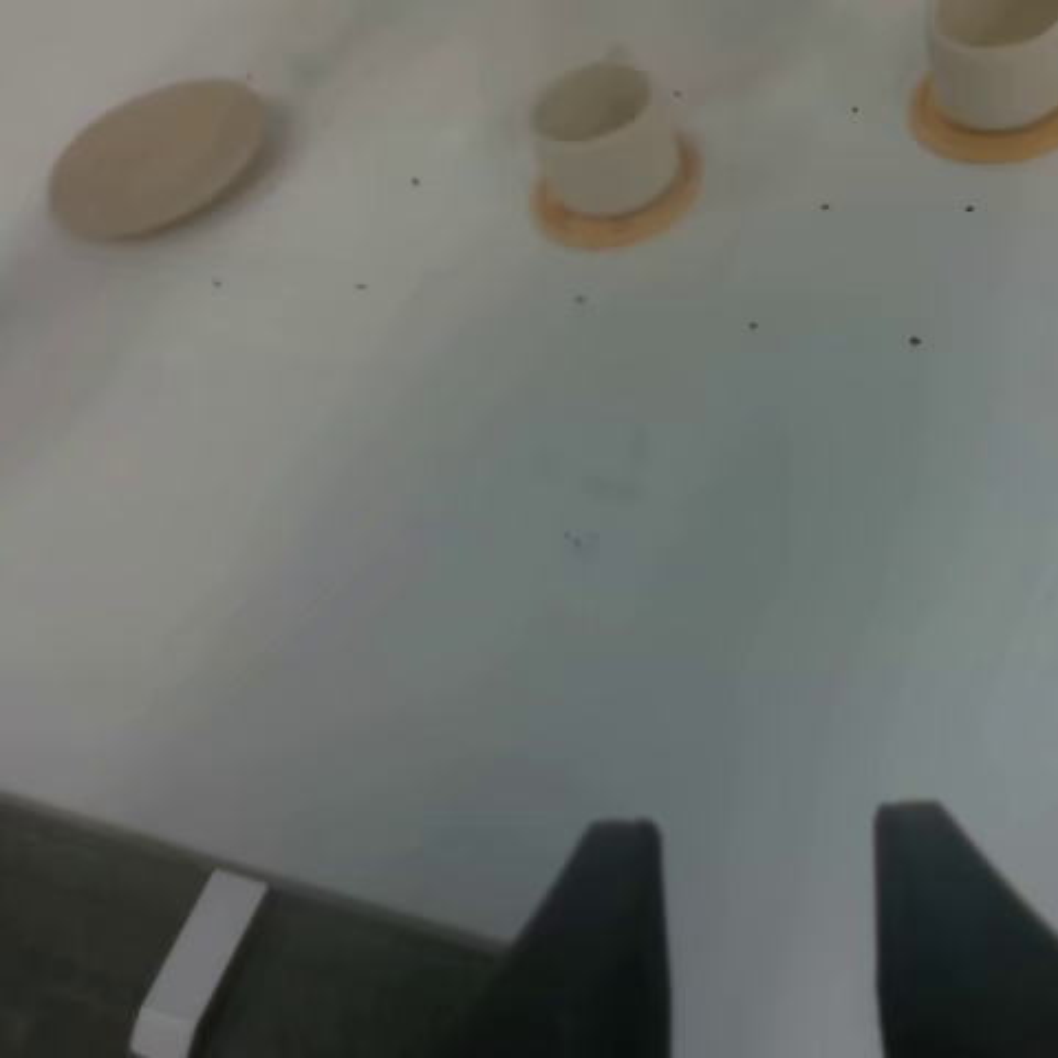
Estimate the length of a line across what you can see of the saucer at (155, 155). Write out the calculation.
Physical span ~ 8.8 cm
Edges: (50, 214), (267, 106)
Apparent span = sqrt((267 - 50)**2 + (214 - 106)**2) = 242 px
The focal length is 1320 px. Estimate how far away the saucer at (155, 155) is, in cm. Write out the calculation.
Distance from the camera = focal length * physical span / apparent span = 1320 * 8.8 / 242 = 48.0 cm
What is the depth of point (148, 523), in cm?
38.5
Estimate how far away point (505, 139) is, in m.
0.463
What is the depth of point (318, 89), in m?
0.512
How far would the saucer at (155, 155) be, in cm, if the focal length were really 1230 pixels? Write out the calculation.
Distance from the camera = focal length * physical span / apparent span = 1230 * 8.8 / 242 = 44.7 cm
